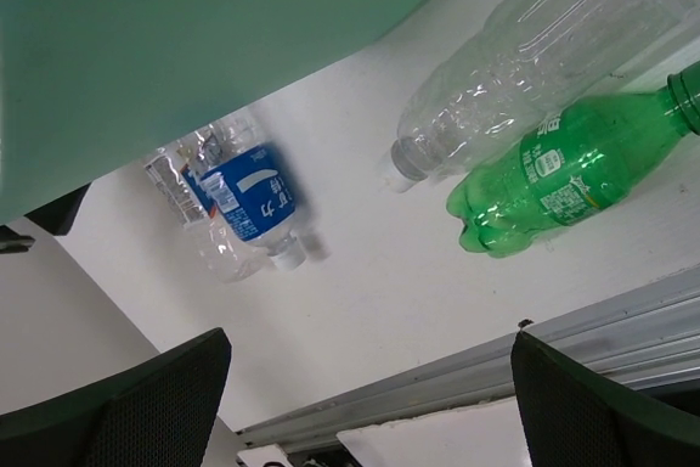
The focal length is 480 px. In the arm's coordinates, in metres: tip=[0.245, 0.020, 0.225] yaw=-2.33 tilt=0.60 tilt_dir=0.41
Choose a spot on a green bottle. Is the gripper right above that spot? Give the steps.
Green bottle: pixel (579, 164)
Spot straight below the gripper: (535, 158)
Gap right in the picture ≈ 0.023 m
Gap up in the picture ≈ 0.003 m
Picture right, in the arm's axes = (cos(yaw), sin(yaw)) = (cos(-2.33), sin(-2.33)) = (-0.688, -0.725)
Picture up, in the arm's axes = (-sin(yaw), cos(yaw)) = (0.725, -0.688)
Move = gap right × picture right + gap up × picture up = 0.023 × (-0.688, -0.725) + 0.003 × (0.725, -0.688) = (-0.014, -0.019) m
Target = tip + move = (0.245, 0.020) + (-0.014, -0.019) = (0.231, 0.001) m
Distance to move = √((-0.014)² + (-0.019)²) = 0.024 m
Lined up (within 0.02 m)? 0.024 ≥ 0.02, so no
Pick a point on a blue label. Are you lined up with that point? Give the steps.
Blue label: pixel (247, 186)
Spot straight below the gripper: (535, 158)
Gap right in the picture ≈ -0.241 m
Gap up in the picture ≈ -0.085 m
Picture right, in the arm's axes = (cos(yaw), sin(yaw)) = (cos(-2.33), sin(-2.33)) = (-0.688, -0.725)
Picture up, in the arm's axes = (-sin(yaw), cos(yaw)) = (0.725, -0.688)
Move = gap right × picture right + gap up × picture up = -0.241 × (-0.688, -0.725) + (-0.085) × (0.725, -0.688) = (0.104, 0.233) m
Target = tip + move = (0.245, 0.020) + (0.104, 0.233) = (0.349, 0.253) m
Distance to move = √(0.104² + 0.233²) = 0.255 m
Lined up (within 0.02 m)? 0.255 ≥ 0.02, so no
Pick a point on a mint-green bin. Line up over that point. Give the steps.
Mint-green bin: pixel (117, 68)
Spot straight below the gripper: (535, 158)
Gap right in the picture ≈ -0.065 m
Gap up in the picture ≈ 0.074 m
Picture right, in the arm's axes = (cos(yaw), sin(yaw)) = (cos(-2.33), sin(-2.33)) = (-0.688, -0.725)
Picture up, in the arm's axes = (-sin(yaw), cos(yaw)) = (0.725, -0.688)
Move = gap right × picture right + gap up × picture up = -0.065 × (-0.688, -0.725) + 0.074 × (0.725, -0.688) = (0.098, -0.004) m
Target = tip + move = (0.245, 0.020) + (0.098, -0.004) = (0.343, 0.016) m
Distance to move = √(0.098² + (-0.004)²) = 0.098 m
Lined up before the move (within 0.02 m)? 0.098 ≥ 0.02, so no
